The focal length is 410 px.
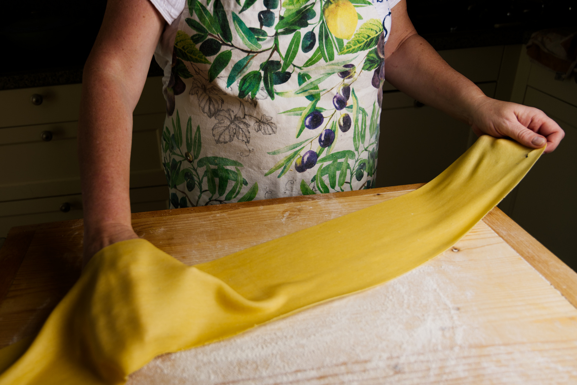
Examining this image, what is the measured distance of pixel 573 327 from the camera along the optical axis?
0.41 metres

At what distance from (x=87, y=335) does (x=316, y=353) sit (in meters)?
0.22

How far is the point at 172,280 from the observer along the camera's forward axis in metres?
0.41

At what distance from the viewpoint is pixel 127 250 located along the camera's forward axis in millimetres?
422

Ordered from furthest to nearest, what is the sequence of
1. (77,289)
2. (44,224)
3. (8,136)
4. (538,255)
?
(8,136)
(44,224)
(538,255)
(77,289)

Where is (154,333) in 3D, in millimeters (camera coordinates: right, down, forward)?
(-123, 128, 372)

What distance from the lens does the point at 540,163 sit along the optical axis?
5.03ft

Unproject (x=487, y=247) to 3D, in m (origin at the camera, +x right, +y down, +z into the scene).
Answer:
(0.26, 0.07, 0.52)

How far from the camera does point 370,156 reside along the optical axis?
2.71 feet

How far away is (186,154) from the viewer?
736mm

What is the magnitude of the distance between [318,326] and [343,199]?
0.26 meters

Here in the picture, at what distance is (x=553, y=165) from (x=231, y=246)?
4.61ft

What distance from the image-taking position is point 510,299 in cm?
44

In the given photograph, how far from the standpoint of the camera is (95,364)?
374 mm

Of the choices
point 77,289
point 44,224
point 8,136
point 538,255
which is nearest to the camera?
point 77,289

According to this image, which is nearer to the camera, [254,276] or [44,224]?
[254,276]

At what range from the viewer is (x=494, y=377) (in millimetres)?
362

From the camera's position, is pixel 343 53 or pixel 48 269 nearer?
pixel 48 269

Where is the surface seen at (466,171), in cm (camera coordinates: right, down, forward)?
(29, -3, 66)

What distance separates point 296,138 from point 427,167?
1194mm

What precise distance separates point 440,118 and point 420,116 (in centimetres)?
9

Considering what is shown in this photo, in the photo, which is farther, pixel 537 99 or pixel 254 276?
pixel 537 99

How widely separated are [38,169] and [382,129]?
1327mm
